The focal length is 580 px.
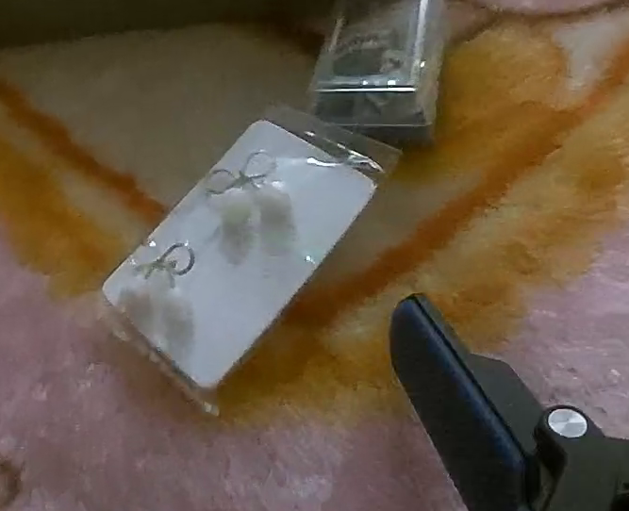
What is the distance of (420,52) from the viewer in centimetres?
14.3

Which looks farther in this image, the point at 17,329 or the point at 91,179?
the point at 91,179

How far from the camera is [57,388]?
137mm

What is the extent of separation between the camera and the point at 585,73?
0.159 meters

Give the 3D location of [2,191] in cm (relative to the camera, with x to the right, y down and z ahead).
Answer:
(-10.0, -1.8, 16.7)

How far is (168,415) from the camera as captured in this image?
0.435 ft

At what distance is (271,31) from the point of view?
18.1cm

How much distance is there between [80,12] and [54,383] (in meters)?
0.128

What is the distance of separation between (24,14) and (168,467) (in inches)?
6.43

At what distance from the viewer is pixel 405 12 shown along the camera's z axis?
0.148m

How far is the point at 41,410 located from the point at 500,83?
0.157 meters

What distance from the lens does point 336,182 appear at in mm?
141

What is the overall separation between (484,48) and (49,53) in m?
0.156

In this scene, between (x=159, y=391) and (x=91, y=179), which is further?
(x=91, y=179)

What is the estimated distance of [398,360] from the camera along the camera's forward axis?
0.120m

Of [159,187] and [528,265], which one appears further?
[159,187]

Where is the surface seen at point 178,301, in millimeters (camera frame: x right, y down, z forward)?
(-31, 11, 133)

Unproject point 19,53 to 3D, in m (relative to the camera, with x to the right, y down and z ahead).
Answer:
(-0.113, -0.077, 0.193)

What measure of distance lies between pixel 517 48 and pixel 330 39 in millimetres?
62

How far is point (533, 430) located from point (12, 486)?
0.122 m

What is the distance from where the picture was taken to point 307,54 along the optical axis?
17.6cm
